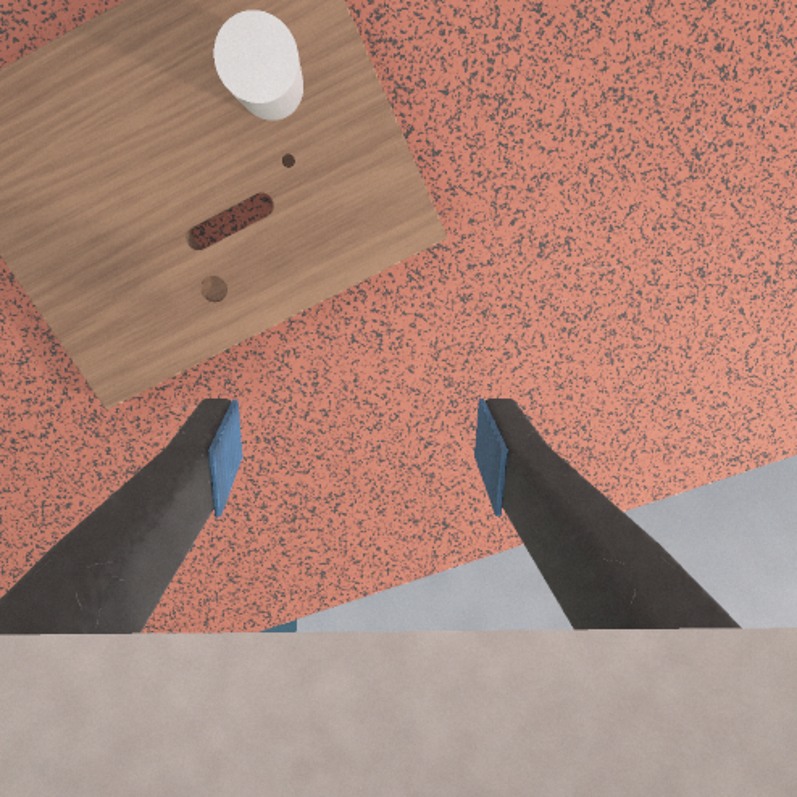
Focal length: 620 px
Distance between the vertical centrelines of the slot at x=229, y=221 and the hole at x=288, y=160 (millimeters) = 27 millimeters
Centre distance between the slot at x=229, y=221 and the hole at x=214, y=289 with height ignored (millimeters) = 23 millimeters
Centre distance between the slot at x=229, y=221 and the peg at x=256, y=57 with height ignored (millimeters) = 43 millimeters
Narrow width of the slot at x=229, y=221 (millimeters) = 8 millimeters
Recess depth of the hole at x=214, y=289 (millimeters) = 4 millimeters
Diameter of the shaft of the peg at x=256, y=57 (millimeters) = 20 millimeters
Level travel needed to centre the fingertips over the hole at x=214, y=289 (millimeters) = 52 millimeters
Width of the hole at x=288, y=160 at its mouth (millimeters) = 4 millimeters
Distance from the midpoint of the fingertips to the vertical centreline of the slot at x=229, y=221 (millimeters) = 61 millimeters
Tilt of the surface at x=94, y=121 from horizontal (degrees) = 0°
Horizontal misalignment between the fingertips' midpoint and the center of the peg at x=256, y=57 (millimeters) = 92 millimeters
